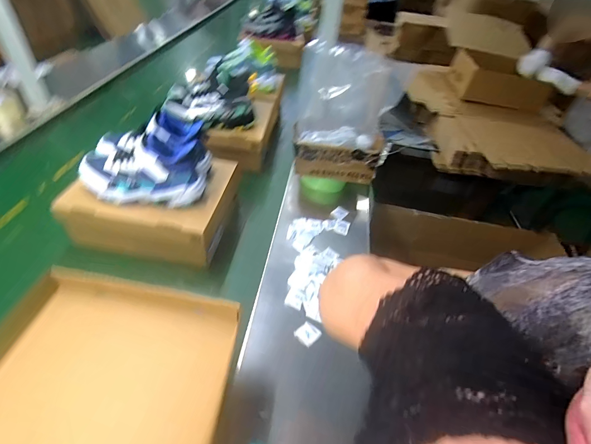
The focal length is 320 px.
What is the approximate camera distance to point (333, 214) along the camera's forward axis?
852mm

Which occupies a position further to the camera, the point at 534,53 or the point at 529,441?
the point at 534,53

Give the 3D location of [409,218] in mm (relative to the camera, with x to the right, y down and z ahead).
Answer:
(407, -11, 1143)

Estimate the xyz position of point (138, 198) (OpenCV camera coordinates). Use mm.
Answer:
(-319, -48, 652)

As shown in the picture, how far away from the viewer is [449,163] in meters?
1.051

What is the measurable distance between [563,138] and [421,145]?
614 mm

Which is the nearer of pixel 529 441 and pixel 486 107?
pixel 529 441

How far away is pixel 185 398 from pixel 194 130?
1.638 ft

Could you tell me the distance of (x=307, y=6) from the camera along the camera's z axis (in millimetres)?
1882

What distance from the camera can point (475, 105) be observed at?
4.026 feet

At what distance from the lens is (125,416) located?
1.374ft

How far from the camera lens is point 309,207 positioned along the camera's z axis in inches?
37.11

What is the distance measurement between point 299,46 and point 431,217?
1080 mm

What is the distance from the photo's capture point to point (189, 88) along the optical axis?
3.243ft

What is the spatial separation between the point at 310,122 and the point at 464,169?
533 mm

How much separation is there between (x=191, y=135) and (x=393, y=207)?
733 mm

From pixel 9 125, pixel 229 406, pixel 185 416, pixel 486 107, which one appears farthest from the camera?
pixel 486 107

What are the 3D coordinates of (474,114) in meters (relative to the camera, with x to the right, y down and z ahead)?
(0.655, -0.393, 1.175)

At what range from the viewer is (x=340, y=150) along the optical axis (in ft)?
2.707

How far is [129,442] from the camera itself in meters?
0.401

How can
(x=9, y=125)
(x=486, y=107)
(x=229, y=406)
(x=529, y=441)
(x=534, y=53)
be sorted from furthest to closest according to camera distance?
(x=534, y=53)
(x=486, y=107)
(x=9, y=125)
(x=229, y=406)
(x=529, y=441)

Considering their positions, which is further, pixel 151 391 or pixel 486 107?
pixel 486 107

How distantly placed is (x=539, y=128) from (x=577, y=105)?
0.211 meters
